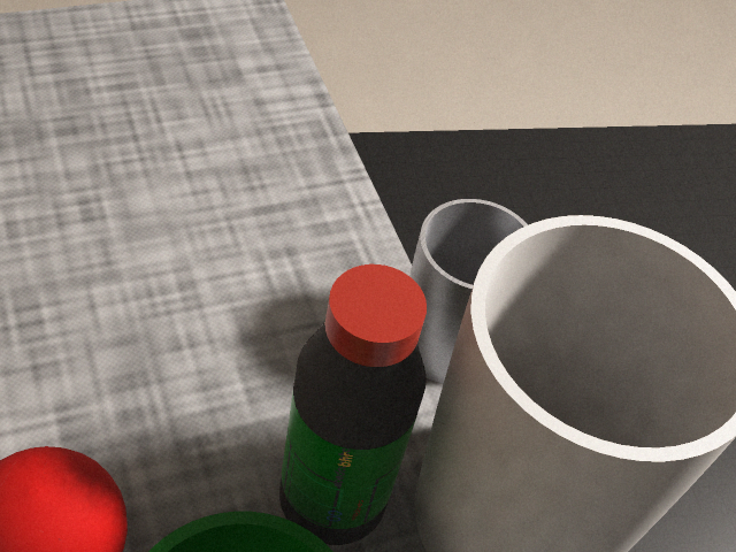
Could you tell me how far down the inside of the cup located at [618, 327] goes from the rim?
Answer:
0.123 meters
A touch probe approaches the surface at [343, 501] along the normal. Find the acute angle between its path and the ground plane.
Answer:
0°
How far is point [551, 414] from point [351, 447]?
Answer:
0.118 meters
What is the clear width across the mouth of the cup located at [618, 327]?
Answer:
0.083 meters
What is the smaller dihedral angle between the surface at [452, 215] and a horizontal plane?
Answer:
90°
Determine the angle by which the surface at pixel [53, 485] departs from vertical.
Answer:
79°
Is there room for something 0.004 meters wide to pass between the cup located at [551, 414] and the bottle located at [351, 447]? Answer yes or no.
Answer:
Yes
